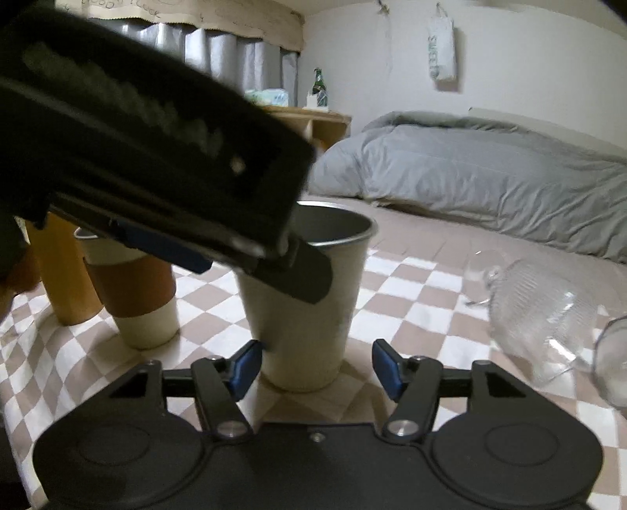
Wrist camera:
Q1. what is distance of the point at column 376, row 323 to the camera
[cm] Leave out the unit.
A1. 24.1

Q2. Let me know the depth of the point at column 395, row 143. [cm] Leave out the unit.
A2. 90.9

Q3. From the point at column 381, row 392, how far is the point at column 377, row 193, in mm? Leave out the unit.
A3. 814

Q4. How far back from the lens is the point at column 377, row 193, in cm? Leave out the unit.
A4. 90.3

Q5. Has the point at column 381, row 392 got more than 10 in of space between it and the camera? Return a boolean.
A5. false

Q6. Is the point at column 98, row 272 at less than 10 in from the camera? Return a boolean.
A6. true

